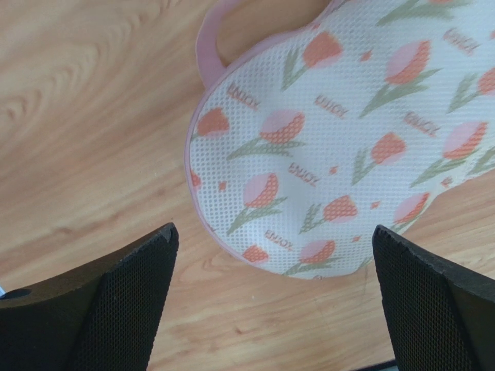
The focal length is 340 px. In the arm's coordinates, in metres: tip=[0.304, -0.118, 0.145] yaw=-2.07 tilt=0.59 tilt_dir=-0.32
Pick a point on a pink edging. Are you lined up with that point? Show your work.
Pink edging: at (279, 37)
Spot straight below the gripper: (291, 178)
Error right in the image: about -0.010 m
Error up in the image: about 0.093 m
Image right, in the arm's axes = (cos(yaw), sin(yaw)) = (cos(-2.07), sin(-2.07)) = (-0.479, -0.878)
Image up, in the arm's axes = (-sin(yaw), cos(yaw)) = (0.878, -0.479)
Move = error right * image right + error up * image up = -0.010 * (-0.479, -0.878) + 0.093 * (0.878, -0.479) = (0.086, -0.036) m
Target = tip + move = (0.304, -0.118) + (0.086, -0.036) = (0.390, -0.154) m
Distance to move = sqrt(0.086^2 + (-0.036)^2) = 0.093 m
Lined up (within 0.02 m)? 0.093 >= 0.02, so no
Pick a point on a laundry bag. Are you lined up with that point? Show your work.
Laundry bag: at (385, 101)
Spot straight below the gripper: (291, 178)
Error right in the image: about 0.059 m
Error up in the image: about 0.054 m
Image right, in the arm's axes = (cos(yaw), sin(yaw)) = (cos(-2.07), sin(-2.07)) = (-0.479, -0.878)
Image up, in the arm's axes = (-sin(yaw), cos(yaw)) = (0.878, -0.479)
Move = error right * image right + error up * image up = 0.059 * (-0.479, -0.878) + 0.054 * (0.878, -0.479) = (0.019, -0.078) m
Target = tip + move = (0.304, -0.118) + (0.019, -0.078) = (0.323, -0.196) m
Distance to move = sqrt(0.019^2 + (-0.078)^2) = 0.080 m
Lined up (within 0.02 m)? 0.080 >= 0.02, so no
